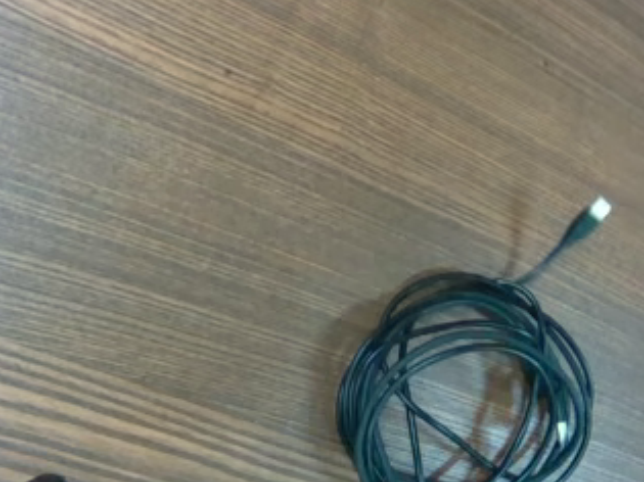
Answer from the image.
[request] Order the spot at (125, 94) and the spot at (428, 13) by distance to the camera: which is closest?
[reply] spot at (125, 94)
[request] between the spot at (624, 172) and the spot at (338, 413) which is further from camera
[reply] spot at (624, 172)
[request] Tell me how far into the scene the spot at (328, 166) sits, measured from the camera. Report lengths in centimeters. Leave out the unit.
[reply] 31
[request] what depth is the spot at (585, 133) at
Report lengths in centimeters. Leave out the unit.
[reply] 37
